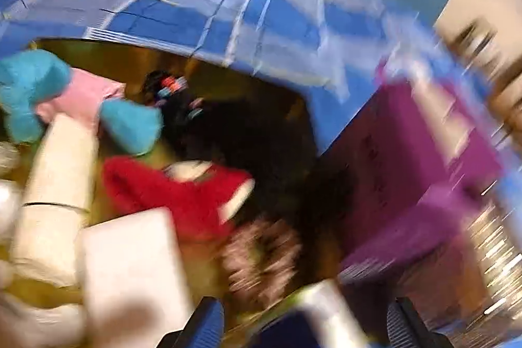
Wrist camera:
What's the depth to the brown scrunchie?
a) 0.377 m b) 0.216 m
b
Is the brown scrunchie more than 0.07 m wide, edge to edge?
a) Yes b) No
b
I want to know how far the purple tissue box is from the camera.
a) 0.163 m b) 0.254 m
a
